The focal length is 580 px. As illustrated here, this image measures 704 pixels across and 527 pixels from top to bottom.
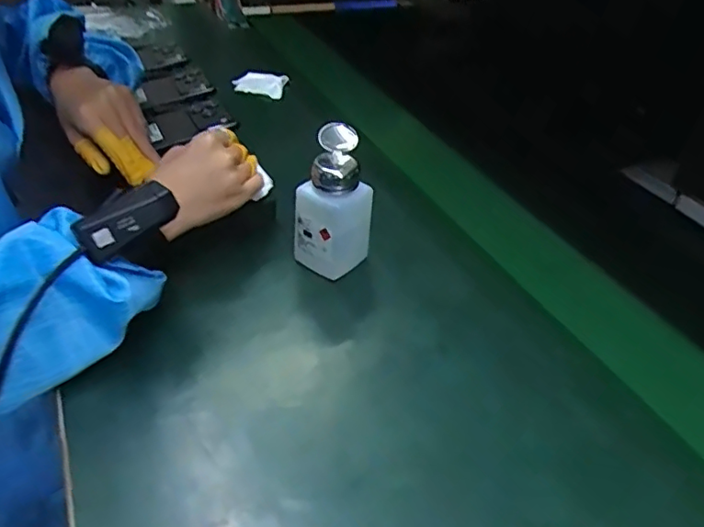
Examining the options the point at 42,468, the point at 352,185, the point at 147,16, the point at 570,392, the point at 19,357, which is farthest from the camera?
the point at 147,16

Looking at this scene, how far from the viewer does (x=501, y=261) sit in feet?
1.844

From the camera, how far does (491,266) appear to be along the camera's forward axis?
55.4cm

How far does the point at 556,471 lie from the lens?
38.2cm

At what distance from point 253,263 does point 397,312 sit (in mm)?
138

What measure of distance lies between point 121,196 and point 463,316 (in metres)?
0.293

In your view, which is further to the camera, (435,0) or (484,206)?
(435,0)

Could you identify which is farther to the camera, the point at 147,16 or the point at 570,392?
the point at 147,16

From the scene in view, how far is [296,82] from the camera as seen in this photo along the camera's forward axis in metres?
0.836

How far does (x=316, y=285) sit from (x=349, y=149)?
122mm

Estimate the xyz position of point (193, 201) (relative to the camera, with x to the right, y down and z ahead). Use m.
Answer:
(-0.133, -0.052, 0.484)

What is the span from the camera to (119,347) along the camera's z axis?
43.2 cm

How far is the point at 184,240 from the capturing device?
1.626ft

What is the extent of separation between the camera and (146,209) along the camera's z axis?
16.29 inches

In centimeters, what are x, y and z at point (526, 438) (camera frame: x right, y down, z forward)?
(12.1, 12.1, 40.1)

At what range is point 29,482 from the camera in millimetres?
563

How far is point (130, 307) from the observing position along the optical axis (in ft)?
1.339

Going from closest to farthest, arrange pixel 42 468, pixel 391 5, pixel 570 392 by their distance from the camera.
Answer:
1. pixel 570 392
2. pixel 42 468
3. pixel 391 5

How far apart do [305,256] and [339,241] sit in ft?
0.133

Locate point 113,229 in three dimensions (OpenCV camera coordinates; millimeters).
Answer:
(-166, -23, 402)

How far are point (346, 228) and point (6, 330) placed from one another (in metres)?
0.260

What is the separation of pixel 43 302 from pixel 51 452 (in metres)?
0.243

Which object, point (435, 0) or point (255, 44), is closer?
point (255, 44)
